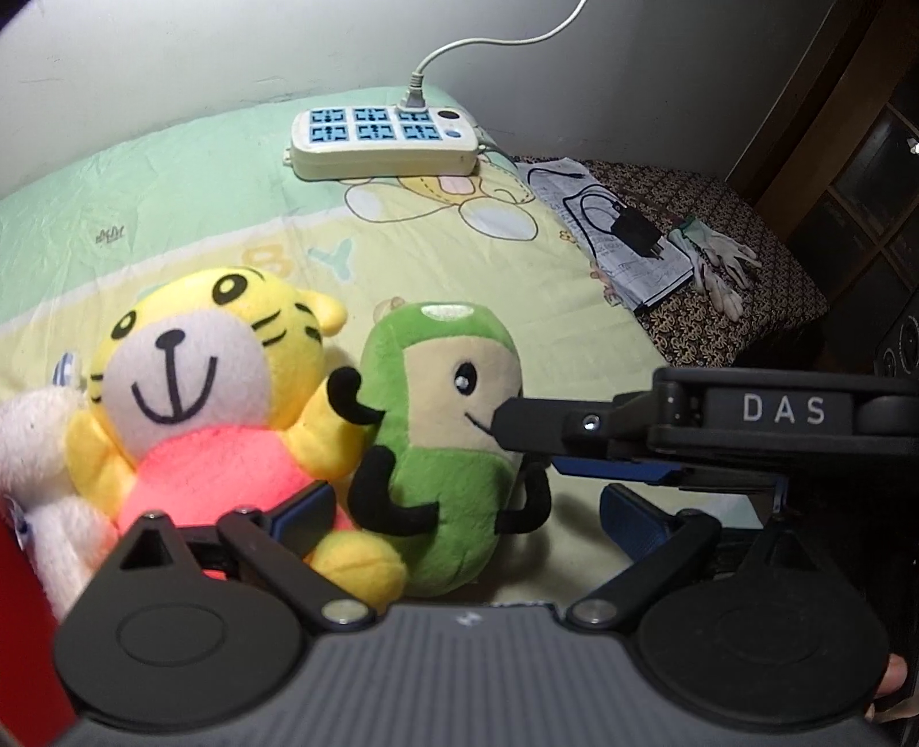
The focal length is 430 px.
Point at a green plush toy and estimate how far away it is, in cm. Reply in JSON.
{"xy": [432, 486], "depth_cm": 15.2}
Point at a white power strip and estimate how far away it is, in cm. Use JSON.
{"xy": [333, 141], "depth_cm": 30.1}
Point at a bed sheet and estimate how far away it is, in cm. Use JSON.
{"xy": [170, 203], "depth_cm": 27.3}
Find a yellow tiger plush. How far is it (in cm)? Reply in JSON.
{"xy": [215, 408], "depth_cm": 13.1}
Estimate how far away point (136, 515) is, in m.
0.11
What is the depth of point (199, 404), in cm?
12.9
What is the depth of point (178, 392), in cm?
12.7
